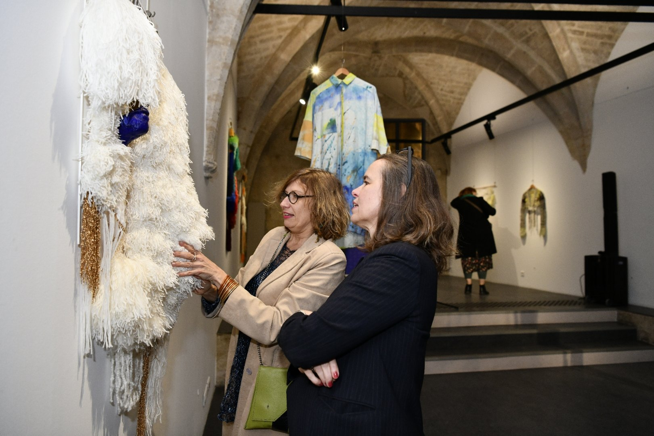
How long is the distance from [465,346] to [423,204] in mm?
4065

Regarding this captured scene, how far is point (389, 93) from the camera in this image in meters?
12.0

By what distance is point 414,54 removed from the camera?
10.1m

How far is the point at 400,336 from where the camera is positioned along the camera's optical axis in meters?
1.09

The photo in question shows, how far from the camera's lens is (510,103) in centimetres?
881

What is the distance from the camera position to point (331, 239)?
169cm

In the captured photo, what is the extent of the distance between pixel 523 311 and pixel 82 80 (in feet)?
18.8

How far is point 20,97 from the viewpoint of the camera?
0.66 meters

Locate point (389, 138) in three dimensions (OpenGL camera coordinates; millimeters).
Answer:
(1465, 1863, -9555)

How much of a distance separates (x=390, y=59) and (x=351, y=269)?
28.4 feet

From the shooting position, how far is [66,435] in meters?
0.79

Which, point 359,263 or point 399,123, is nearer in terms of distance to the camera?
point 359,263

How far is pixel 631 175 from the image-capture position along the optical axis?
6.04 m

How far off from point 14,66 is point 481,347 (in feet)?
16.6

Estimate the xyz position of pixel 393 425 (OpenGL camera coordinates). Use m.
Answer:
(0.17, -0.54, -1.06)

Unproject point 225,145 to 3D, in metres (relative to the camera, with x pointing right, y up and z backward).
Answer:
(-0.99, 0.71, -3.96)

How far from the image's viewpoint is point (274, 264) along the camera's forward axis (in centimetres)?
175

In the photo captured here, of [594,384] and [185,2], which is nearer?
[185,2]

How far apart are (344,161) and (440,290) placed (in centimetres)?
545

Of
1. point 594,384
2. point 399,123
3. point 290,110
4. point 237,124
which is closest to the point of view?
point 594,384

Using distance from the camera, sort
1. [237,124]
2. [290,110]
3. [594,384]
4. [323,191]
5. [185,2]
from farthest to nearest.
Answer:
[290,110], [237,124], [594,384], [185,2], [323,191]

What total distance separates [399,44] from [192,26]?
7.30 metres

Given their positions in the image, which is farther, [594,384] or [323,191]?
[594,384]
